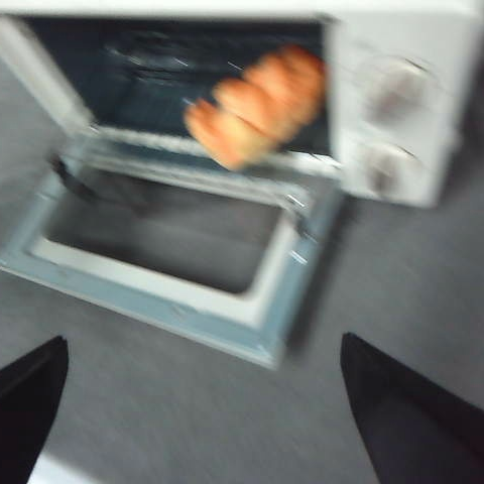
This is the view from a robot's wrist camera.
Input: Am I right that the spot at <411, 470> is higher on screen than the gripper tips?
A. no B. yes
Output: A.
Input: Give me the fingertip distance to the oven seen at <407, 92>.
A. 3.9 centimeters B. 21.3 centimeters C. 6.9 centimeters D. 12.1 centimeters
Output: B.
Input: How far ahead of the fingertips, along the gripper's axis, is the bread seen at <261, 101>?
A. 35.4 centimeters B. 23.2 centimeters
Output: B.
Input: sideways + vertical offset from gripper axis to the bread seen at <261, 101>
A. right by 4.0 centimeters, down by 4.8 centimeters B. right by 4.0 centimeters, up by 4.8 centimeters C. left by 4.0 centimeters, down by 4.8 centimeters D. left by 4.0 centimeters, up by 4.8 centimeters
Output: B.
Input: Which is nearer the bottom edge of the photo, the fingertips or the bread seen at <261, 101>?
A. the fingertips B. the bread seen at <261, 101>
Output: A.
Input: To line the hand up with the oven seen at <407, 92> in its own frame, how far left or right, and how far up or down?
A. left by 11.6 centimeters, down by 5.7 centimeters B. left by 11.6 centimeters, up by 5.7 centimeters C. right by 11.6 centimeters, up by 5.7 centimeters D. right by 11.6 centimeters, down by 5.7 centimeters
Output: C.
